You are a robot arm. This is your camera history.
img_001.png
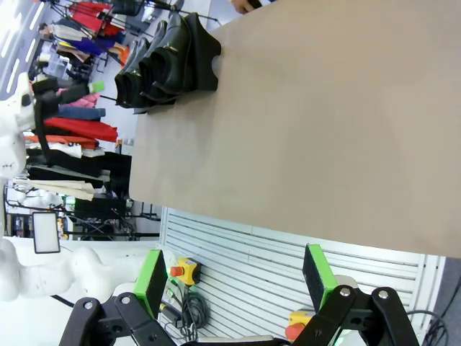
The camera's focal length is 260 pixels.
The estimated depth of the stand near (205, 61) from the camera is 0.697 m.
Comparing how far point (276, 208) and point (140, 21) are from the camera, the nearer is point (276, 208).
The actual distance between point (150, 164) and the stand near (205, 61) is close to 0.460 m.
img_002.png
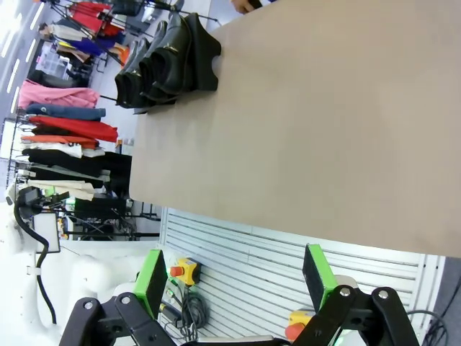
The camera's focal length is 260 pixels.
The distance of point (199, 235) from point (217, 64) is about 0.591 m.
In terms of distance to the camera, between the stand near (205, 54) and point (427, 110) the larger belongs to the stand near (205, 54).
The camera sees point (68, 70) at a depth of 5.659 m.
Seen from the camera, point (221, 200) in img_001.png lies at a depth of 0.673 m.
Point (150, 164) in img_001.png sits 0.971 m from the camera.
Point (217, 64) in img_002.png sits 0.742 m from the camera.
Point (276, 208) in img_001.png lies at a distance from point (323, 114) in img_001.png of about 0.218 m.
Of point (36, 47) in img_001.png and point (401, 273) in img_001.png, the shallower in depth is point (401, 273) in img_001.png.
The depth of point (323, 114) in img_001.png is 0.491 m.
